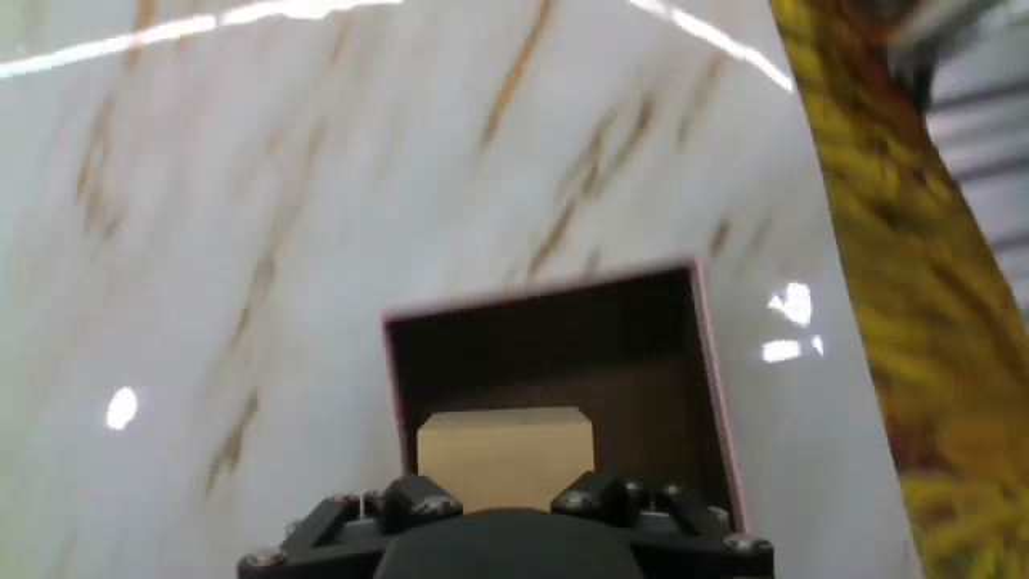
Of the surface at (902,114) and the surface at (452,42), the surface at (452,42) is lower.
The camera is 15.2 in above the table.
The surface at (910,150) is 0.7 in above the table.
